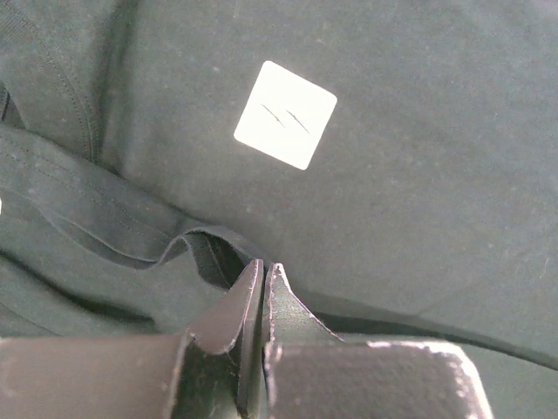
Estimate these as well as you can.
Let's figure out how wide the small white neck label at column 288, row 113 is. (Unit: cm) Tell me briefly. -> Best guess: 5 cm.
